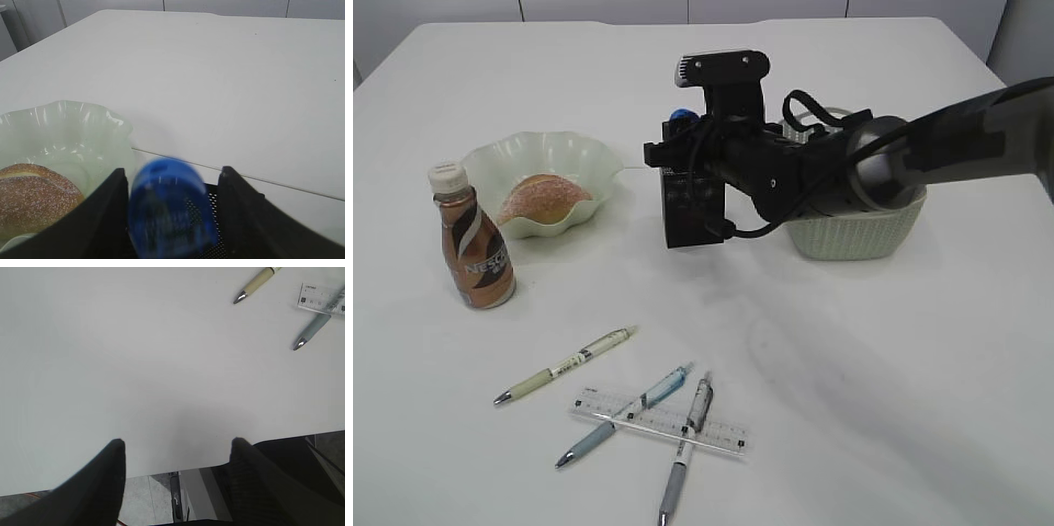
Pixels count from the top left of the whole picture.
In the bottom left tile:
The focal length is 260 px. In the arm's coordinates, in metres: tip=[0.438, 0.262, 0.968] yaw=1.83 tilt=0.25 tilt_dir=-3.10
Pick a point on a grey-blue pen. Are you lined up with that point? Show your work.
Grey-blue pen: at (312, 331)
Going straight down, the gripper lands at: (166, 392)
Offset right in the picture ≈ 0.172 m
Offset up in the picture ≈ 0.074 m
Picture right, in the arm's axes = (cos(yaw), sin(yaw)) = (cos(1.83), sin(1.83)) = (-0.256, 0.967)
Picture up, in the arm's axes = (-sin(yaw), cos(yaw)) = (-0.967, -0.256)
Move = offset right × picture right + offset up × picture up = 0.172 × (-0.256, 0.967) + 0.074 × (-0.967, -0.256) = (-0.116, 0.147) m
Goal = tip + move = (0.438, 0.262) + (-0.116, 0.147) = (0.322, 0.409) m
Distance to move = √((-0.116)² + 0.147²) = 0.187 m
Lined up (within 0.02 m)? 0.187 ≥ 0.02, so no
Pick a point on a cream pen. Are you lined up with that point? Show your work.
Cream pen: at (258, 285)
Going straight down, the gripper lands at: (166, 392)
Offset right in the picture ≈ 0.104 m
Offset up in the picture ≈ 0.127 m
Picture right, in the arm's axes = (cos(yaw), sin(yaw)) = (cos(1.83), sin(1.83)) = (-0.256, 0.967)
Picture up, in the arm's axes = (-sin(yaw), cos(yaw)) = (-0.967, -0.256)
Move = offset right × picture right + offset up × picture up = 0.104 × (-0.256, 0.967) + 0.127 × (-0.967, -0.256) = (-0.149, 0.068) m
Goal = tip + move = (0.438, 0.262) + (-0.149, 0.068) = (0.289, 0.330) m
Distance to move = √((-0.149)² + 0.068²) = 0.164 m
Lined up (within 0.02 m)? 0.164 ≥ 0.02, so no
